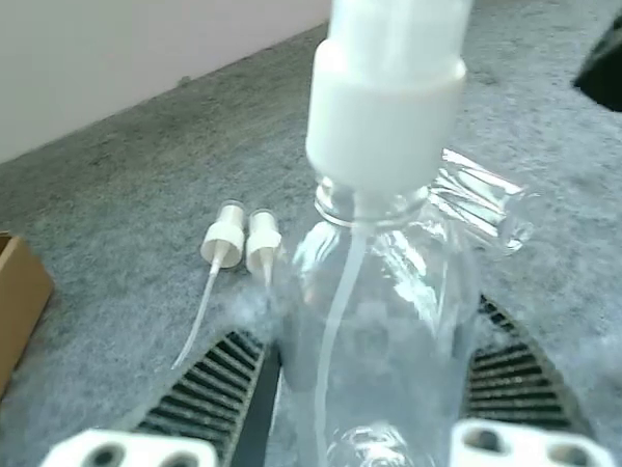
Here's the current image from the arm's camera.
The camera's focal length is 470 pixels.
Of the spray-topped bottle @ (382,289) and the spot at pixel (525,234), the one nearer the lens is the spray-topped bottle @ (382,289).
